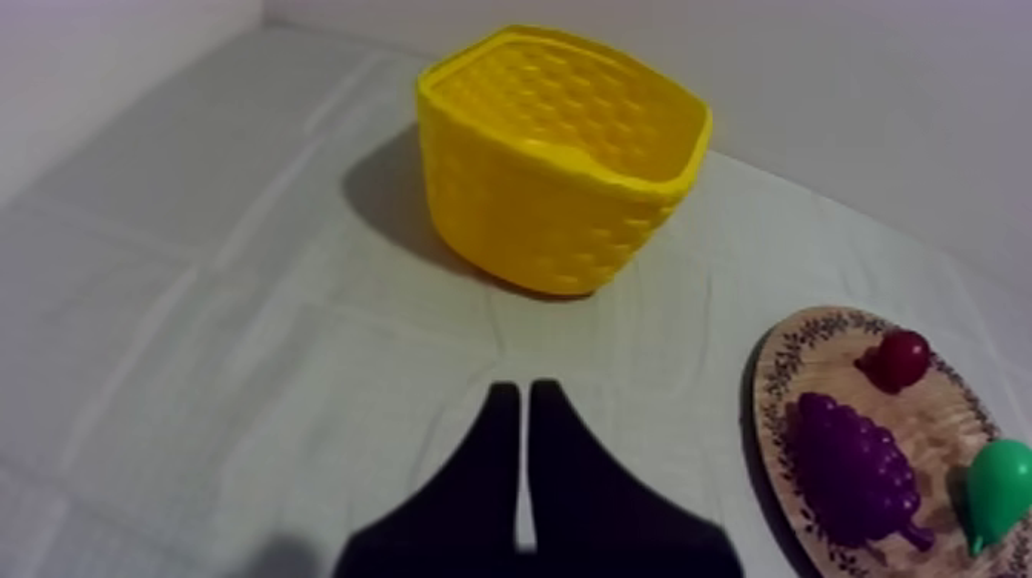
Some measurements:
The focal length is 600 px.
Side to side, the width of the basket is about 182 millimeters.
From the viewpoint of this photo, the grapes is 309 millimeters away.
